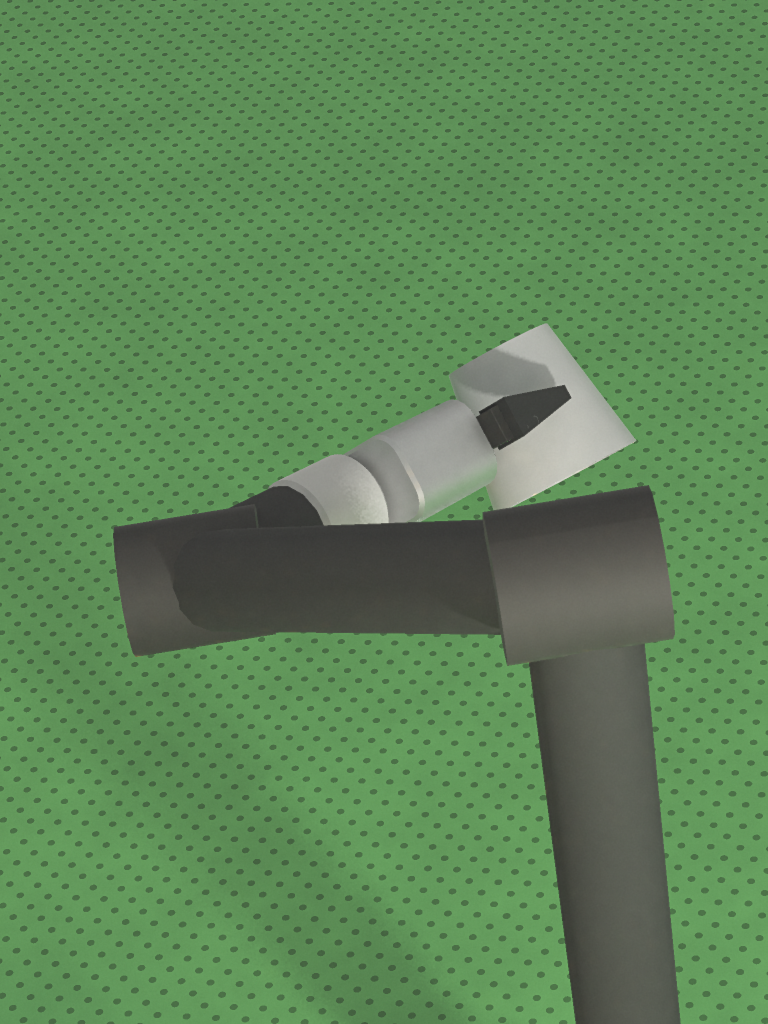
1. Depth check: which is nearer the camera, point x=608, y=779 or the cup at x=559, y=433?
point x=608, y=779
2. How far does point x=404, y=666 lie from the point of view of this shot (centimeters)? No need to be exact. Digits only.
234
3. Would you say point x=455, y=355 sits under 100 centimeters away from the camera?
No
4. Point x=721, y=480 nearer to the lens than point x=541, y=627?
No
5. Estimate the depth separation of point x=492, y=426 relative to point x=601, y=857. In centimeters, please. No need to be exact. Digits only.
24
